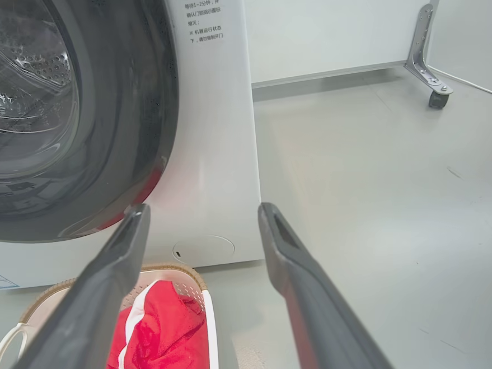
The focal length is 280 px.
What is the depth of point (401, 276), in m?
0.495
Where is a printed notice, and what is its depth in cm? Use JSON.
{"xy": [203, 9], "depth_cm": 24.7}
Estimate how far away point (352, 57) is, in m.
0.857
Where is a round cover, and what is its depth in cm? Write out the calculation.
Location: (203, 250)
Edges: (173, 254), (234, 247)
Size in the image = sqrt((234 - 173)**2 + (254 - 247)**2) = 61 px
True size ~ 11.5 cm
Distance from the camera = focal length * true size / size in the image = 280 * 11.5 / 61 = 52.8 cm
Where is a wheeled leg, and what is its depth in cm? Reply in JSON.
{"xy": [438, 89], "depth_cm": 77.3}
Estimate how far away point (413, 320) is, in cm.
44.3
